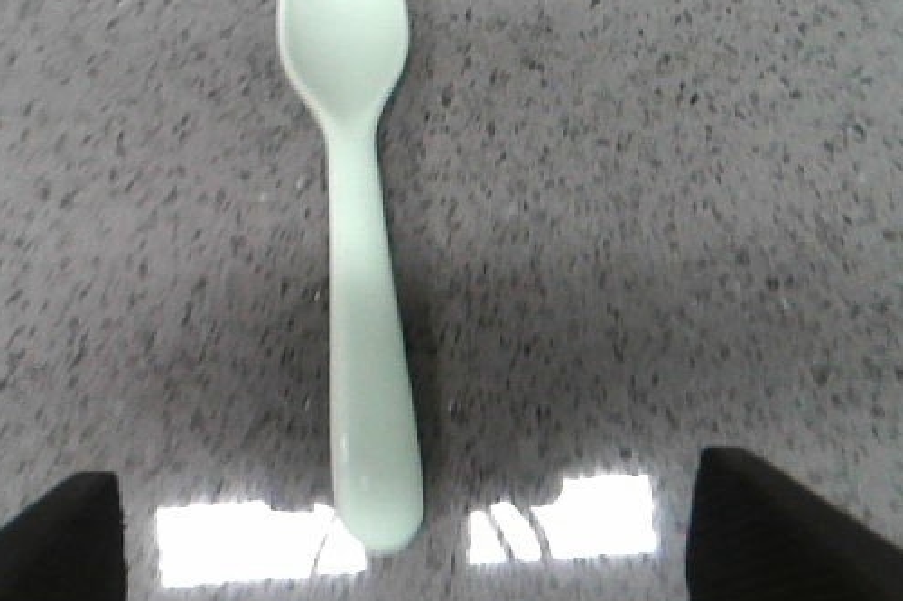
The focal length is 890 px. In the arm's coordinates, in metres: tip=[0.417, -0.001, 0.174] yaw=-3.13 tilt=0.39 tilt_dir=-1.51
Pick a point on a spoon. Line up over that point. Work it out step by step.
Spoon: pixel (360, 314)
Where the gripper would land: (401, 419)
Gap right in the image ≈ -0.010 m
Gap up in the image ≈ 0.025 m
Image right, in the arm's axes = (cos(yaw), sin(yaw)) = (cos(-3.13), sin(-3.13)) = (-1.000, -0.012)
Image up, in the arm's axes = (-sin(yaw), cos(yaw)) = (0.012, -1.000)
Move = gap right × image right + gap up × image up = -0.010 × (-1.000, -0.012) + 0.025 × (0.012, -1.000) = (0.010, -0.025) m
Goal = tip + move = (0.417, -0.001) + (0.010, -0.025) = (0.427, -0.026) m
Distance to move = √(0.010² + (-0.025)²) = 0.027 m
Lined up before moving (within 0.02 m)? 0.027 ≥ 0.02, so no
